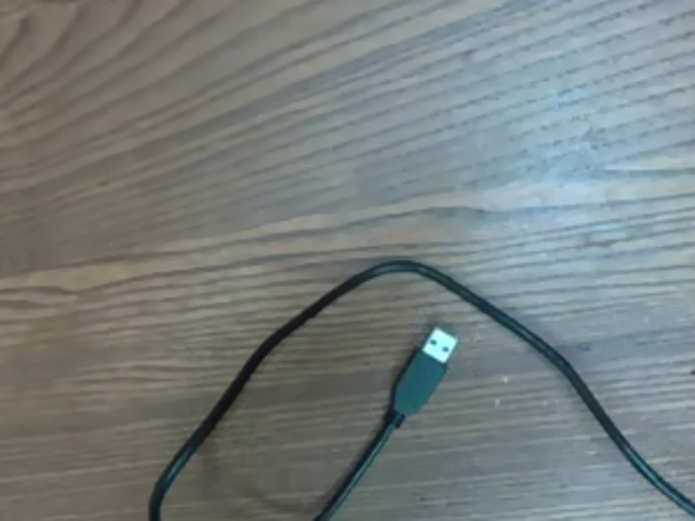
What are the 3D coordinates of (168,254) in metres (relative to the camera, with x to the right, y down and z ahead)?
(-0.084, -0.003, 0.353)

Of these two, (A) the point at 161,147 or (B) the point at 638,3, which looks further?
(A) the point at 161,147

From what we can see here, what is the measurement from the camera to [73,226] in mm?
359

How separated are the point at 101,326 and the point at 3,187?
8.4cm

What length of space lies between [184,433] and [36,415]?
76 millimetres

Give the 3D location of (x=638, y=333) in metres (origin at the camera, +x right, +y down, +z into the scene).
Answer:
(0.125, 0.032, 0.326)

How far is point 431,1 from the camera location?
0.336m

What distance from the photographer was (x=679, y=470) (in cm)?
32.4

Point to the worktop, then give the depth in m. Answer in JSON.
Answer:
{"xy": [54, 89], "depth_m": 0.360}

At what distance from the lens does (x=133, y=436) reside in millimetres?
356

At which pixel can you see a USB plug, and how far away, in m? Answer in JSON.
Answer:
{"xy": [428, 350], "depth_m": 0.327}

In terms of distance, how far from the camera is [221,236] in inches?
13.76

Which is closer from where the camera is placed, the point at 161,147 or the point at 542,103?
the point at 542,103

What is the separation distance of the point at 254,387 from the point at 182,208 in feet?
0.294

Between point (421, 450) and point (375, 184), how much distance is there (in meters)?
0.121

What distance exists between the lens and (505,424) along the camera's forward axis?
0.334 metres

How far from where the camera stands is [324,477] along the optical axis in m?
0.345

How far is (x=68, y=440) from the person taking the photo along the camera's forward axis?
0.361 metres
